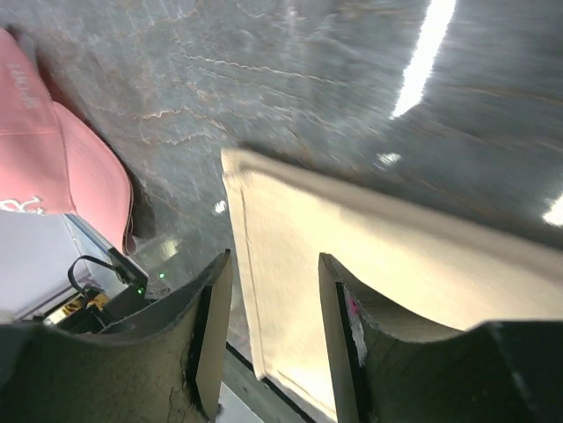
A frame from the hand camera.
Q1. Camera view: the pink cap left or right of the gripper?
A1. Left

Q2. What distance along the pointing axis separates the jaws from the pink cap? [inches]
A2. 7.2 in

Q3. Test item: indicate whether the plain beige cloth napkin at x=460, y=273 is located left or right of the gripper.
A3. Right

